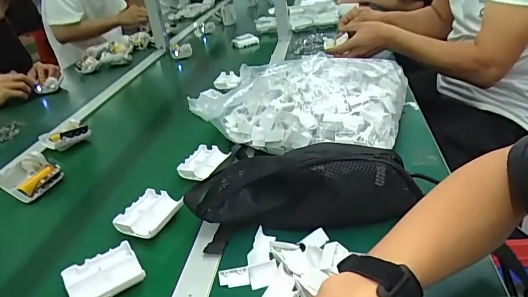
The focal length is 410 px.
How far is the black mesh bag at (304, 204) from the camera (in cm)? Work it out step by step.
Opposite edges: (185, 205), (403, 163)
Real size ≈ 27.3 cm
Size in pixels = √((403 - 185)² + (205 - 163)²) = 222 px
Distance from the camera = focal length × real size / size in pixels = 410 × 27.3 / 222 = 50.4 cm
